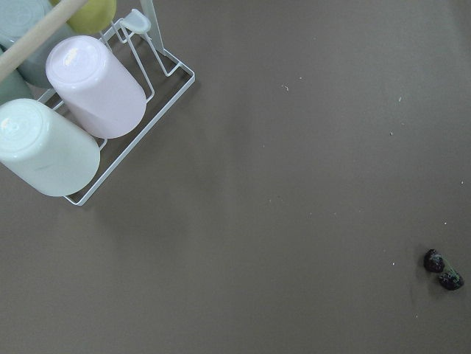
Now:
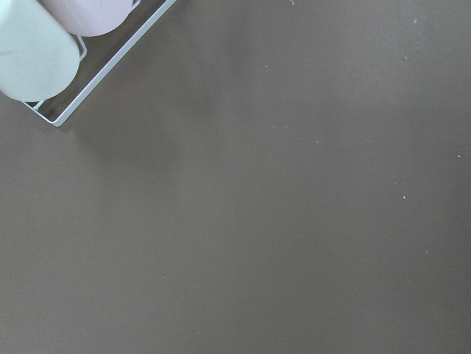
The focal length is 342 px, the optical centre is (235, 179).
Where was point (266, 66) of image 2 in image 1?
[264, 146]
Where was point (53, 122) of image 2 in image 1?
[77, 203]
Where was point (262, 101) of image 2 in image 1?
[260, 177]
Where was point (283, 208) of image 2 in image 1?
[281, 276]
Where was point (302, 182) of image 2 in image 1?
[298, 251]
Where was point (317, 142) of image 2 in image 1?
[311, 214]
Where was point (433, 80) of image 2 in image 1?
[418, 152]
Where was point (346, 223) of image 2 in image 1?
[341, 289]
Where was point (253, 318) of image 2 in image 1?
out of view
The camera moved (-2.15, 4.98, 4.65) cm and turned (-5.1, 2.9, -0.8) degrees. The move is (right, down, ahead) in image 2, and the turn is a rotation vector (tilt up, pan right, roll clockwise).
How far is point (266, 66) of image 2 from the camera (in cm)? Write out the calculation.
Same point in image 1: (264, 146)
Lens distortion: small
With the camera's turn undone = (264, 146) rotated by (5.1, -2.9, 0.8) degrees = (248, 115)
Disparity in y = 115 - 66 = 49 px
Pixels from centre = 115 - 179 = -64 px
Depth = (focal length * move down - pixels from centre * move ahead) / disparity = (342 * 4.98 - (-64) * 4.65) / 49 = (1703.16 - (-297.6)) / 49 = 2000.76 / 49 = 40.8 cm
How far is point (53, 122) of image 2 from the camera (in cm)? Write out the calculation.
Same point in image 1: (77, 203)
Lens distortion: small
With the camera's turn undone = (77, 203) rotated by (5.1, -2.9, 0.8) degrees = (56, 170)
Disparity in y = 170 - 122 = 48 px
Pixels from centre = 170 - 179 = -9 px
Depth = (focal length * move down - pixels from centre * move ahead) / disparity = (342 * 4.98 - (-9) * 4.65) / 48 = (1703.16 - (-41.85)) / 48 = 1745.01 / 48 = 36.4 cm
